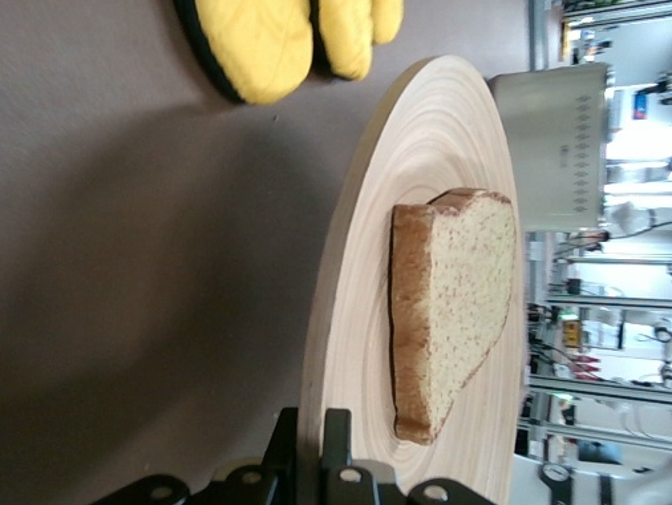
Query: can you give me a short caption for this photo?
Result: a slice of bread lies on a round wooden plate beside a black gripper.
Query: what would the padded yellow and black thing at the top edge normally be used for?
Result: it looks like a padded glove or mitt, which is used to protect hands.
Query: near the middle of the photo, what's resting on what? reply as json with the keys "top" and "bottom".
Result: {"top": "slice of bread", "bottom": "round wooden plate"}
Query: Determine the distance from the spot at column 83, row 291 to the bread at column 454, row 299.
Result: around 15.9 centimeters
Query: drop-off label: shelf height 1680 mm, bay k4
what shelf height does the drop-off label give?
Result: 1680 mm
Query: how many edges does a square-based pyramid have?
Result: eight edges
